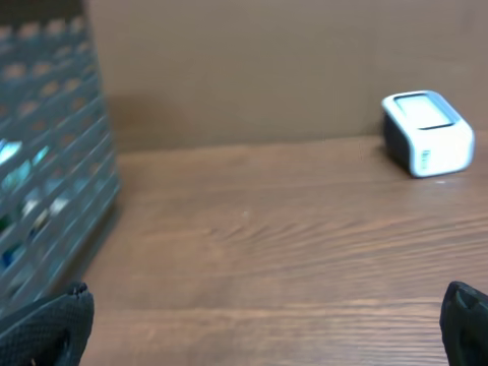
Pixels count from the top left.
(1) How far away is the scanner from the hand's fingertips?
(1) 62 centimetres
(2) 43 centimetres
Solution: 2
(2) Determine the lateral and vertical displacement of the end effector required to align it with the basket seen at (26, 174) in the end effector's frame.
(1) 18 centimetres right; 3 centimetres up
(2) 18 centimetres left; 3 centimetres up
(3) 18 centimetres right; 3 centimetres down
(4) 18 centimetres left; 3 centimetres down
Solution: 4
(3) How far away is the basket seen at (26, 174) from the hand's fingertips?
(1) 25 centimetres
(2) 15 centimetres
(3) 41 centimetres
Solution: 1
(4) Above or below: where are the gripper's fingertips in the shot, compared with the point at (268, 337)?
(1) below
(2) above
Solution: 2
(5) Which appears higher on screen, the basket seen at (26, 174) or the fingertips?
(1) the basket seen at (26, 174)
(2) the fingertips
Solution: 1
